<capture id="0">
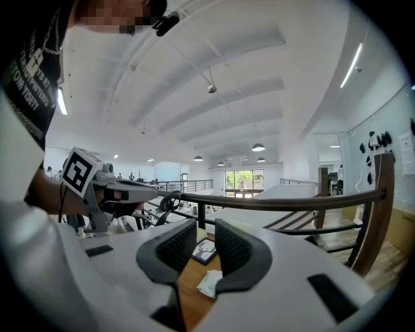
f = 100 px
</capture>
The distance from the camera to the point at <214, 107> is 3.1 m.
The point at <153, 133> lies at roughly 4.5 m from the camera.
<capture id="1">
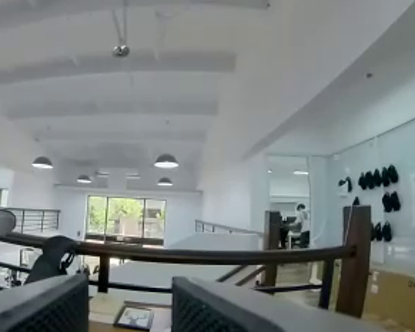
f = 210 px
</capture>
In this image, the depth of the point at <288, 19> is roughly 2.0 m.
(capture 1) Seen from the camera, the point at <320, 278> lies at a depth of 1.3 m.
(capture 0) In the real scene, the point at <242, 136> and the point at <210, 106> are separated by 2.6 m, point to point.
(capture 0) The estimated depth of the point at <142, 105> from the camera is 2.6 m.
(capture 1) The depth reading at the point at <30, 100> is 3.6 m.
